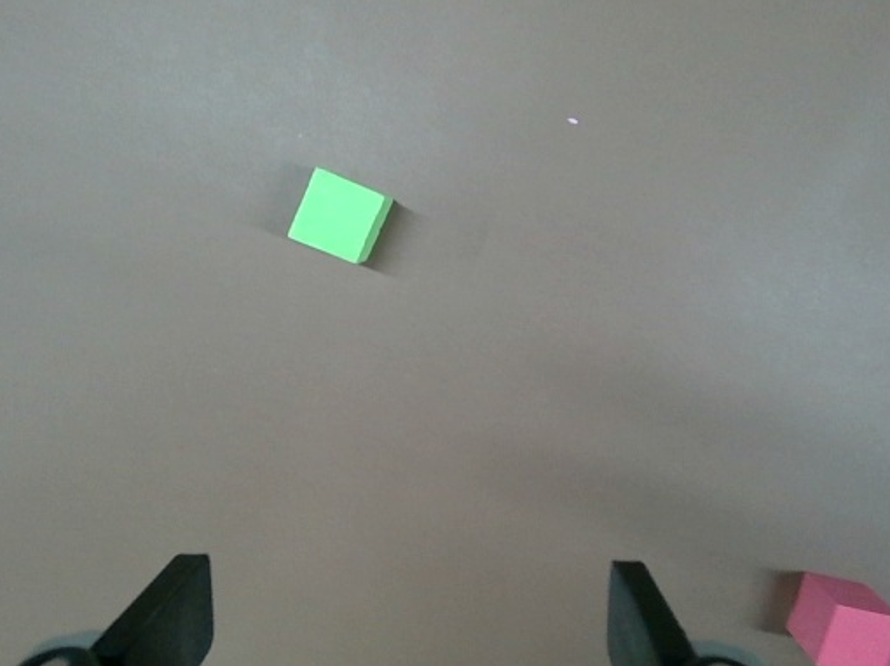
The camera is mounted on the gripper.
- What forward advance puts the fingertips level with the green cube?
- approximately 38.4 cm
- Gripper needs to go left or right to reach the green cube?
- left
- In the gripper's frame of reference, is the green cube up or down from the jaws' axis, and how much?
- up by 12.8 cm
